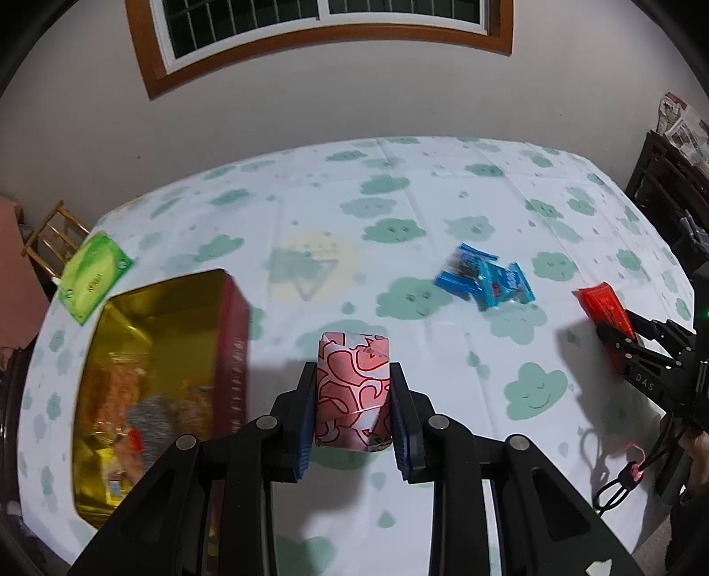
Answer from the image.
Pick the nearer of the spot at pixel (434, 362) and the spot at pixel (398, 382).

the spot at pixel (398, 382)

Order the spot at pixel (239, 272) and the spot at pixel (393, 391) by distance to the camera: which is closest?

the spot at pixel (393, 391)

How much distance lies between the spot at pixel (393, 391) and the spot at pixel (139, 386), point to point in centimetres?

around 24.8 cm

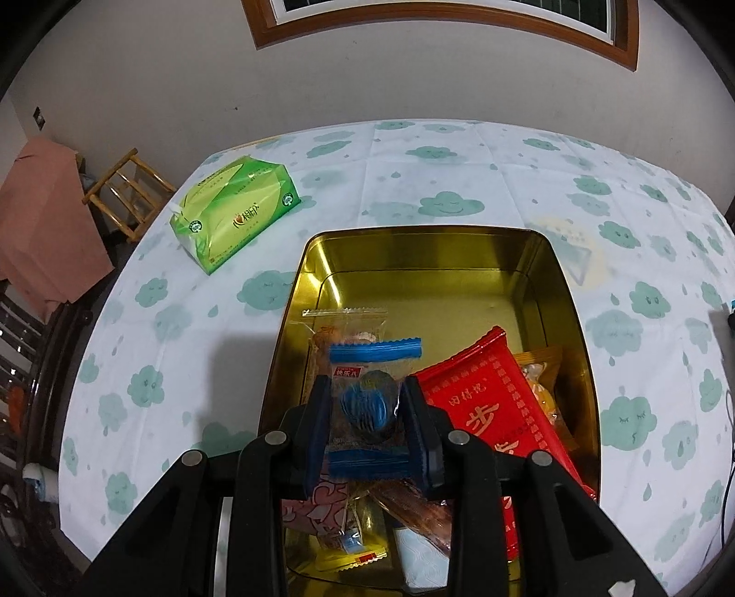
Pick the nearer of the spot at pixel (374, 277) and the spot at pixel (437, 528).

the spot at pixel (437, 528)

Order the spot at pixel (275, 272) and the spot at pixel (346, 112) by distance to the camera: which is closest?

the spot at pixel (275, 272)

How much distance lies between the spot at pixel (424, 509) and the spot at pixel (346, 112), point to point in centimetres?

around 119.3 cm

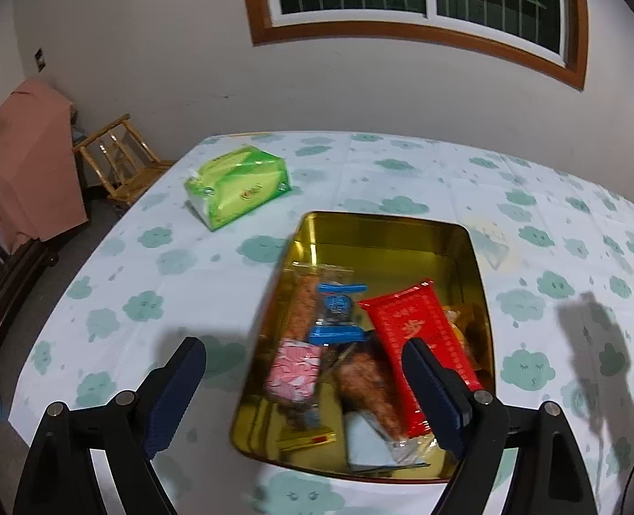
Pick the nearer of the spot at pixel (247, 110) and the spot at pixel (482, 374).

the spot at pixel (482, 374)

Order the spot at pixel (360, 286) and the spot at pixel (196, 240) by distance to the camera: which is closest?

the spot at pixel (360, 286)

How much distance lies between the spot at pixel (247, 110) and the spot at pixel (360, 286), point to point in centimetres?

around 123.6 cm

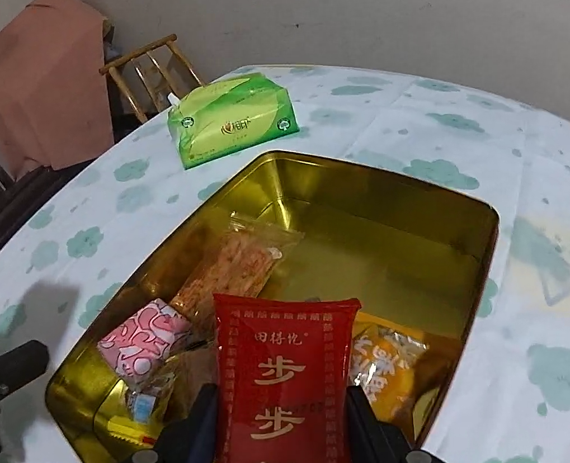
Pick the nearer of the spot at pixel (142, 37) and the spot at pixel (557, 372).

the spot at pixel (557, 372)

Order the spot at pixel (560, 316) and the spot at pixel (451, 126) by distance to the camera: which is closest?

the spot at pixel (560, 316)

How much distance lies between the spot at pixel (557, 372) and the spot at pixel (78, 370), point to point in centimetres?

around 28.2 cm

